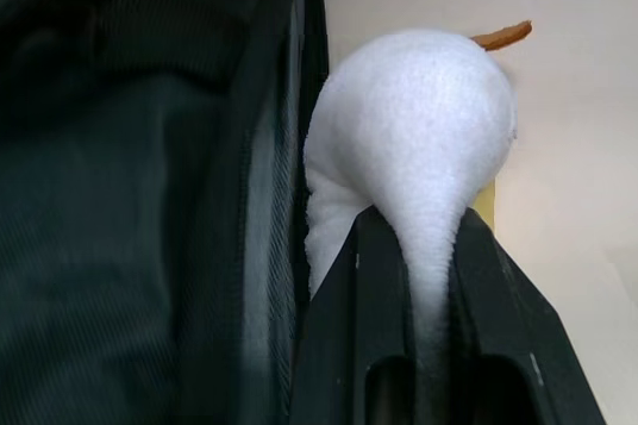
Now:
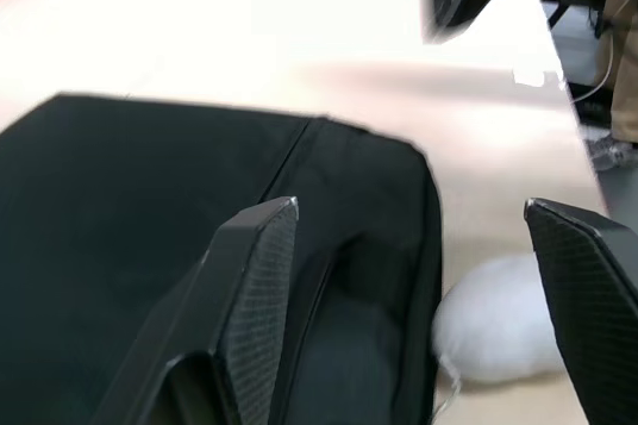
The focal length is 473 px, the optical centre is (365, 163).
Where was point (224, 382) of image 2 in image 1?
on the gripper
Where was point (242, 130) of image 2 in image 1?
out of view
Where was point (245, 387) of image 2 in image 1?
on the gripper
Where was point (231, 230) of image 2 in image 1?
on the gripper
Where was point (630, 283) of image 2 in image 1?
on the gripper
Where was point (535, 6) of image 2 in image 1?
out of view
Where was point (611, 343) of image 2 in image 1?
on the gripper
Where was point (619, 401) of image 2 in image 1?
on the gripper
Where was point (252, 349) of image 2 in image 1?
on the gripper
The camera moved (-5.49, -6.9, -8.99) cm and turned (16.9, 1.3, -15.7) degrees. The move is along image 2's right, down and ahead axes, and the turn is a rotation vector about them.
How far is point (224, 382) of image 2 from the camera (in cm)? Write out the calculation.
Same point in image 1: it moves with the camera, so can't triangulate
Depth by eye ≈ 5.8 cm
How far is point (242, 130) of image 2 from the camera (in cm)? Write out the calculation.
Same point in image 1: out of view, so can't triangulate
Depth by eye ≈ 31.0 cm
